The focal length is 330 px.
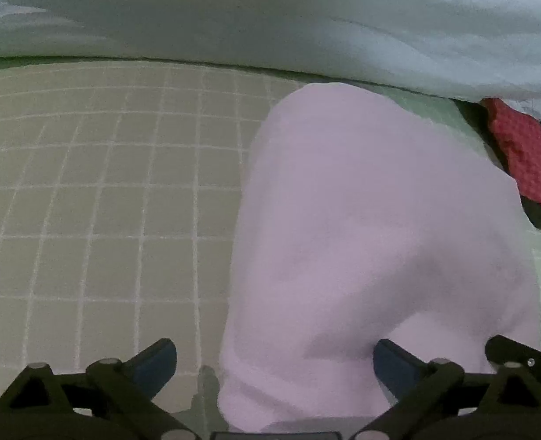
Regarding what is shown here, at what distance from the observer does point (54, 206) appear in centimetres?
21.4

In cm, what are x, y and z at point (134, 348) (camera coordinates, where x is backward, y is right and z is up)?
(-17.4, -8.1, -7.4)

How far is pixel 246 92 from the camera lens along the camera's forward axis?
1.178 feet

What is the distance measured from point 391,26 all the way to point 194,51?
9.47 inches

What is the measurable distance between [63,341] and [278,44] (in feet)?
1.225

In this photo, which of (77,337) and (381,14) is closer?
(77,337)

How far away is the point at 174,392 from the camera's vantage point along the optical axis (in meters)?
0.164

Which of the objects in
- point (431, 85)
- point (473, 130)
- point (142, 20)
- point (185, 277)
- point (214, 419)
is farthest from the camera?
point (473, 130)

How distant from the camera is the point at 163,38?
1.092 feet

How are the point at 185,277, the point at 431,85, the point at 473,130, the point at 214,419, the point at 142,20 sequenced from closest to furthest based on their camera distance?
1. the point at 214,419
2. the point at 185,277
3. the point at 142,20
4. the point at 431,85
5. the point at 473,130

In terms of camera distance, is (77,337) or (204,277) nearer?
(77,337)

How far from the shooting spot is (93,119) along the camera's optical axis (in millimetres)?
276

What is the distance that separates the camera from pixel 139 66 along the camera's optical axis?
1.128ft

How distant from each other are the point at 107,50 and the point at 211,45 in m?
0.127

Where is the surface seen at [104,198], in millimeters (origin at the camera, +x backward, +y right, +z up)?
(-230, -127, 20)

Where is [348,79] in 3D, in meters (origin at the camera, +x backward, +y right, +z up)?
(-0.437, 0.109, 0.204)

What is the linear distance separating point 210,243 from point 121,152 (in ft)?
0.395

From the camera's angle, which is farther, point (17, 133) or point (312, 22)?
point (312, 22)

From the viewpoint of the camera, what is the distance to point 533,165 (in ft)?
1.387

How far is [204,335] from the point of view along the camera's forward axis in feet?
0.621

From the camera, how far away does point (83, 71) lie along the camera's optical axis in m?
0.317

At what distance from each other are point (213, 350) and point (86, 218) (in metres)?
0.133

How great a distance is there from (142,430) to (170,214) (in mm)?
191
